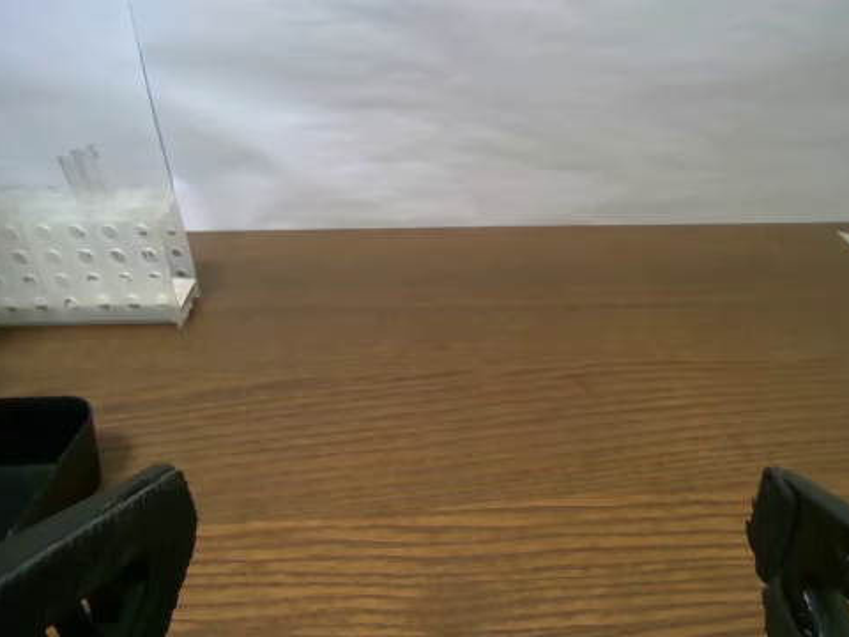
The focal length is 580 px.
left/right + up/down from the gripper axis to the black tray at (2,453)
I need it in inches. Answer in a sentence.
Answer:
It's 10.6 in left and 5.7 in down in the gripper's frame.
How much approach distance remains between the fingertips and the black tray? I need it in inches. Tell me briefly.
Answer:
6.9 in.
